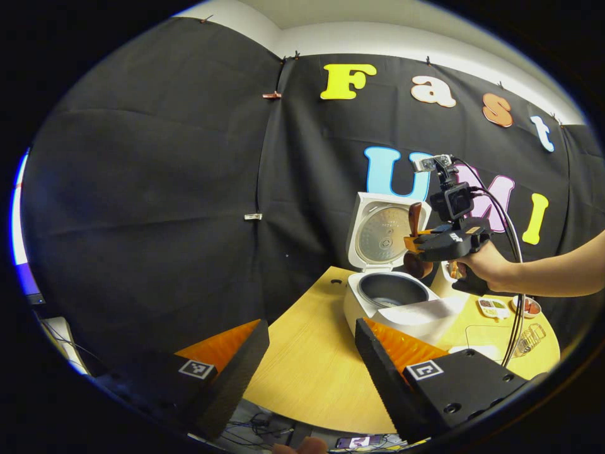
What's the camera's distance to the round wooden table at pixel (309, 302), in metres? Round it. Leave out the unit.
0.64
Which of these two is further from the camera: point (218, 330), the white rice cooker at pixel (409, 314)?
point (218, 330)
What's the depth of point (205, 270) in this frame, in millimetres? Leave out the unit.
753
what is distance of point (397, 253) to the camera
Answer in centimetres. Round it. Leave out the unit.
58
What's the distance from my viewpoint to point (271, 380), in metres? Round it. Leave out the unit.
0.30
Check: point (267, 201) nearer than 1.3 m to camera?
yep
